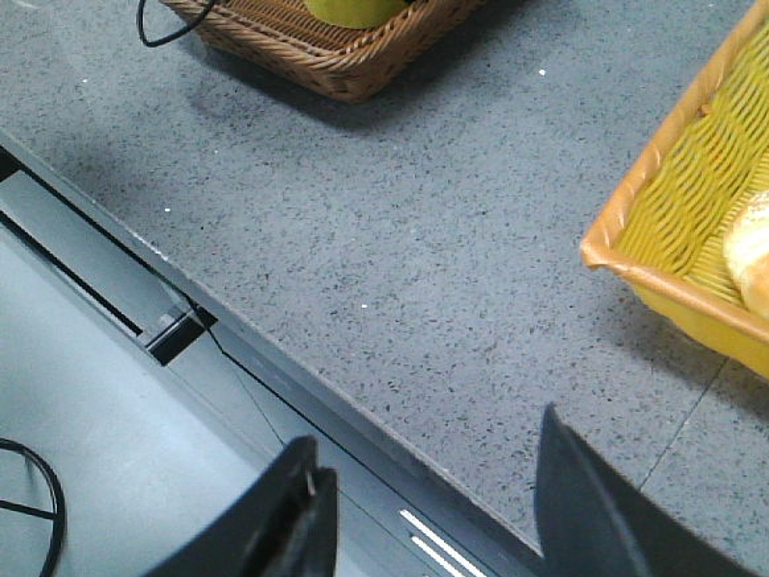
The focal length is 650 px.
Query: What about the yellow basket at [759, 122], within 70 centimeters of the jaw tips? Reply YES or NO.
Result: YES.
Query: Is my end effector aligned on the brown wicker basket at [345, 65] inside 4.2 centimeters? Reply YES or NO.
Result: NO.
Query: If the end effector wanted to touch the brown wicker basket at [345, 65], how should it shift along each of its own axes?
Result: 5.2 centimeters to the left; 6.6 centimeters up; 34.2 centimeters forward.
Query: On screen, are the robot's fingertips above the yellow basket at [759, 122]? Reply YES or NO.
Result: NO.
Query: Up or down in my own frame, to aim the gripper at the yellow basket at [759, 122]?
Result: Up.
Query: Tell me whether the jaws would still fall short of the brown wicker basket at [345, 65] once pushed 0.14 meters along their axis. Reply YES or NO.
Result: YES.
